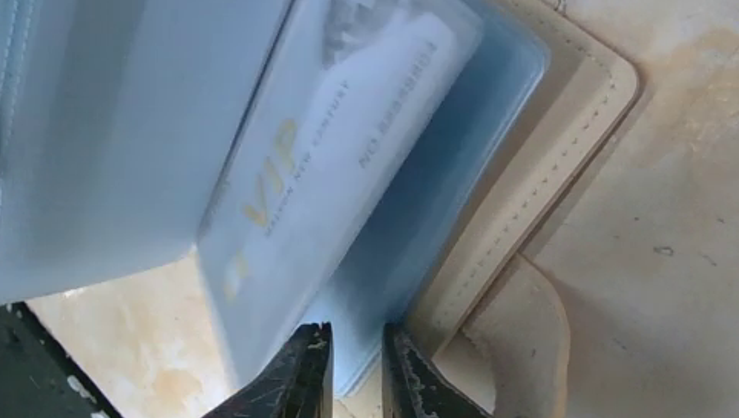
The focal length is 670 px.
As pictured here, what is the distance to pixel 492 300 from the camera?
0.449ft

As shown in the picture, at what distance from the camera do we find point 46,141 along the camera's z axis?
0.12 meters

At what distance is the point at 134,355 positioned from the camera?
0.21m

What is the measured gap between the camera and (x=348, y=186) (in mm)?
126

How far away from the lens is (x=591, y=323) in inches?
4.94

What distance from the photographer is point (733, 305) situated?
0.11 m

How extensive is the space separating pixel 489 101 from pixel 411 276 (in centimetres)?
3.9

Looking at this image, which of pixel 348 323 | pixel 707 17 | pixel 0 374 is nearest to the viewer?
pixel 707 17

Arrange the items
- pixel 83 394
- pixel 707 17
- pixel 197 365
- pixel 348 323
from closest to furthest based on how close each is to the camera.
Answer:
1. pixel 707 17
2. pixel 348 323
3. pixel 197 365
4. pixel 83 394

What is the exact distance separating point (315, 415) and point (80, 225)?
7.5cm

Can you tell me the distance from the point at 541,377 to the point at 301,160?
6.5 centimetres

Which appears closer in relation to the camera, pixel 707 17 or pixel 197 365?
pixel 707 17

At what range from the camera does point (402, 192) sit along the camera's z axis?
0.444 ft

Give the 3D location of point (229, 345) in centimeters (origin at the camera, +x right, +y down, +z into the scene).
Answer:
(-3.5, 3.4, 16.2)

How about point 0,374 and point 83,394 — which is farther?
point 0,374

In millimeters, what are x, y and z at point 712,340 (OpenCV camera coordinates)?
(60, 23, 114)

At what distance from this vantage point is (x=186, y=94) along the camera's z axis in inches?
5.57

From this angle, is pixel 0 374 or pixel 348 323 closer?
pixel 348 323

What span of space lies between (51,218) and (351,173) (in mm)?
63

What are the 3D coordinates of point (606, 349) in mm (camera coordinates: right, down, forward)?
(45, 27, 124)

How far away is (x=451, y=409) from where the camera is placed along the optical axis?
93 mm

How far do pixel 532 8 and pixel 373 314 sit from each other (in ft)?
0.23
